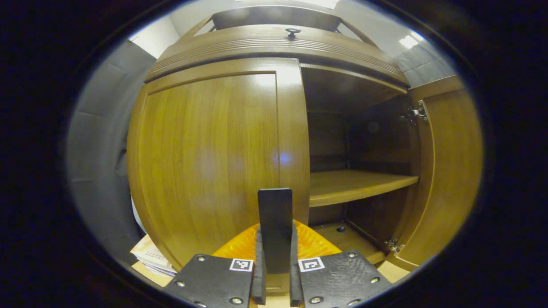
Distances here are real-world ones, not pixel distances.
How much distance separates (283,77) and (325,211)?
514 mm

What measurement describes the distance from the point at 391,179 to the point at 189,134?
34.7 cm

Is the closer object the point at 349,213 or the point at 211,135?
the point at 211,135

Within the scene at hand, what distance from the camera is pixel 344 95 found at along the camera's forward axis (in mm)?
269

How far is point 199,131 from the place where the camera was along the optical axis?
5.63 inches

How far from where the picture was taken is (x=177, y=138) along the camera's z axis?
5.50 inches

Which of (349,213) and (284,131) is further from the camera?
(349,213)

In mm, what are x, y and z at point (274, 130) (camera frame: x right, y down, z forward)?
(1, -29, 151)

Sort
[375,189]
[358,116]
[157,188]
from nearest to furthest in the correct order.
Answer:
[157,188]
[375,189]
[358,116]

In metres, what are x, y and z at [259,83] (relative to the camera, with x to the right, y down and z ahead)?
(-0.017, -0.098, 0.151)

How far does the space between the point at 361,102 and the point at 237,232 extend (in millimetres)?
415

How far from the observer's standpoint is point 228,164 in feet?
0.478

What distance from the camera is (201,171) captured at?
0.466 feet

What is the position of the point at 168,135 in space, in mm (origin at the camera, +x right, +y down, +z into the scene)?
(-132, -27, 138)

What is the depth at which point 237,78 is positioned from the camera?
14.9cm

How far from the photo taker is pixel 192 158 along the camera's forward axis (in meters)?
0.141

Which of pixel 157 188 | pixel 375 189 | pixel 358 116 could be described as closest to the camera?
pixel 157 188

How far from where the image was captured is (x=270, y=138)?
0.150 m

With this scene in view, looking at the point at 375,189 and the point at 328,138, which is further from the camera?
the point at 328,138

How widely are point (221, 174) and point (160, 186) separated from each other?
0.094m

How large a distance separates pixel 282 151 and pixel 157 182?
171 millimetres

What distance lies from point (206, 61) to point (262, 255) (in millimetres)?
266

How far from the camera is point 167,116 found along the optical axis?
5.44 inches
